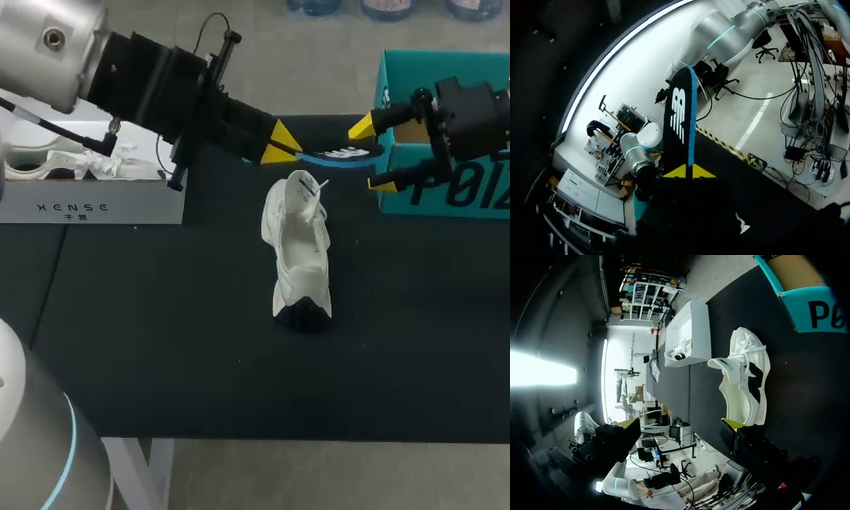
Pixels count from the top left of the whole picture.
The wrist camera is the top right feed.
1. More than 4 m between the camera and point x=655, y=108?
No.
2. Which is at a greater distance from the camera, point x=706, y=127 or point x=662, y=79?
Point x=662, y=79.
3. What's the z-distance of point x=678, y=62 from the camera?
0.44 m.
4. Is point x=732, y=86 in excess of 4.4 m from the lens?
No.
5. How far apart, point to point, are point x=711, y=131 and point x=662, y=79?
1.81 m.
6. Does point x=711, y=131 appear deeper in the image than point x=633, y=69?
No.
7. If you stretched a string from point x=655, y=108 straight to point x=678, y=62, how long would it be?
2.68 m.
